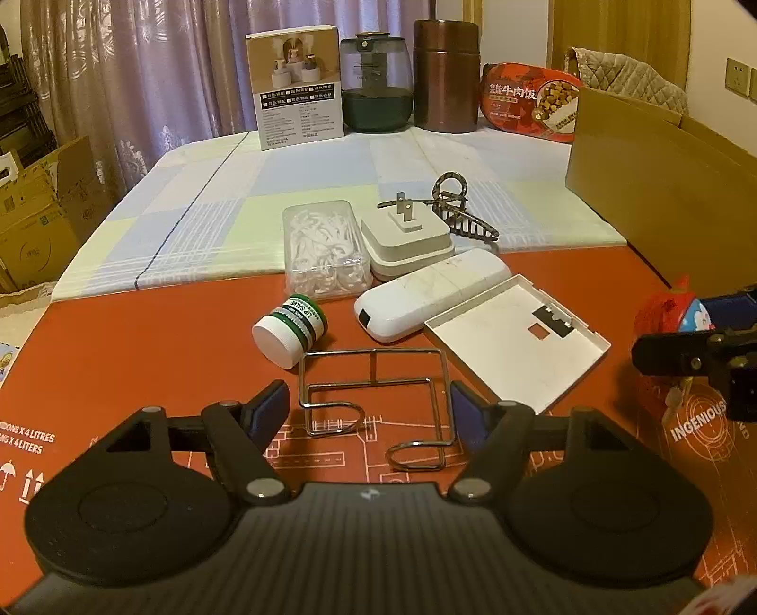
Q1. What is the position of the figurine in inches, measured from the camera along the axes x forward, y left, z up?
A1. 4.7, -5.1, -0.2

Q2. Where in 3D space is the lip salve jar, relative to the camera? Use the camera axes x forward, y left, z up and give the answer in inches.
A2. 7.1, 1.6, -0.6

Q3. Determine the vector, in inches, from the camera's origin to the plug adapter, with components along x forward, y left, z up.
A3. 9.5, -1.0, 1.8

